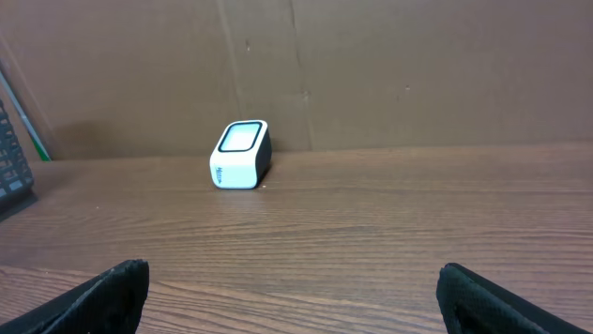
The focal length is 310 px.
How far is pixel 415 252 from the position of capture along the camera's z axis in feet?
1.133

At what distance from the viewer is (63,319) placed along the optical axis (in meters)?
0.062

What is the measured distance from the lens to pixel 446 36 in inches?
19.67

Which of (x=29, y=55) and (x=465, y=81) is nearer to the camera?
(x=465, y=81)

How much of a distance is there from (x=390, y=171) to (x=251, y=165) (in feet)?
0.781

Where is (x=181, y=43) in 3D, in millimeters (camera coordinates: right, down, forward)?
(-238, -255, 623)

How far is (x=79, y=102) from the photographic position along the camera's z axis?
763 millimetres

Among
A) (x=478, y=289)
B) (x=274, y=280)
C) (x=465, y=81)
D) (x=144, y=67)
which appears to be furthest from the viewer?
(x=144, y=67)

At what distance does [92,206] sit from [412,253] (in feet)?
1.847

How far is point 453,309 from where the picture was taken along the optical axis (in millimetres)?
86

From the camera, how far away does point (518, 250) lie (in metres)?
0.324

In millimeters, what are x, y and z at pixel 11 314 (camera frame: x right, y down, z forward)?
(-333, 173, 351)

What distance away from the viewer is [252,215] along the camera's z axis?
46.4 cm

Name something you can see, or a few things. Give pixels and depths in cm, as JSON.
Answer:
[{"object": "scanner", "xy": [239, 154], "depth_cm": 52.8}]

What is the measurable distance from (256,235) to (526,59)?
0.506 metres

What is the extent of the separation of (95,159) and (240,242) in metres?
0.642

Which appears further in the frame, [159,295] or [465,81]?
[465,81]

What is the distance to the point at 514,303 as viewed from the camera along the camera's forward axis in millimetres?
67
